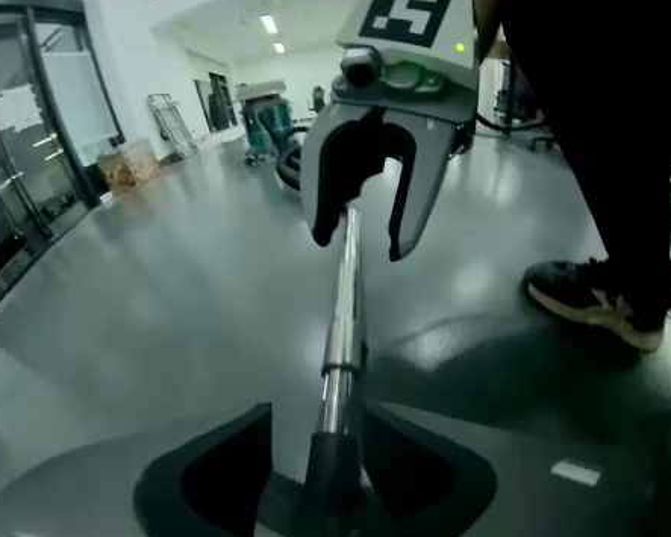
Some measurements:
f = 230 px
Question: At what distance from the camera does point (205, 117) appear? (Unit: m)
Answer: ~3.85 m

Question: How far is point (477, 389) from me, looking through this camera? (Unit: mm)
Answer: ~245 mm

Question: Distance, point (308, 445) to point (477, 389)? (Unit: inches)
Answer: ~9 in

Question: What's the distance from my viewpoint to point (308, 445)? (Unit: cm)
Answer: ~21 cm

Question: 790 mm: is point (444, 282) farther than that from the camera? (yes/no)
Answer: No

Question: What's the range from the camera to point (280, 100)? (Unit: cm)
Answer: ~117 cm

